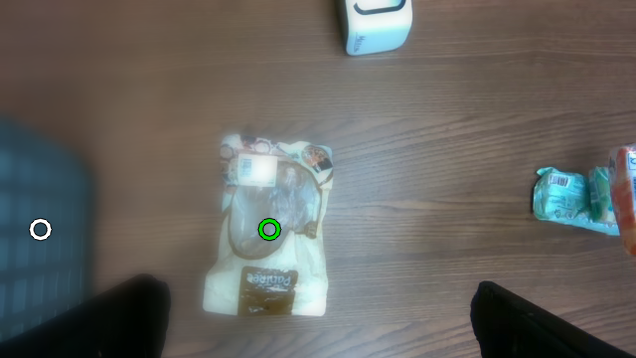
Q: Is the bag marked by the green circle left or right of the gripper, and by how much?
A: Lining my fingers up with the bag marked by the green circle takes a sideways move of 6.6 cm to the left.
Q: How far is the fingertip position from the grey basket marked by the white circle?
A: Distance from the claw tips to the grey basket marked by the white circle is estimated at 33.7 cm.
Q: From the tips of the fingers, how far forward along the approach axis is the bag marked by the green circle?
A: In the pointing direction, the distance still to close between the jaws and the bag marked by the green circle is 27.9 cm.
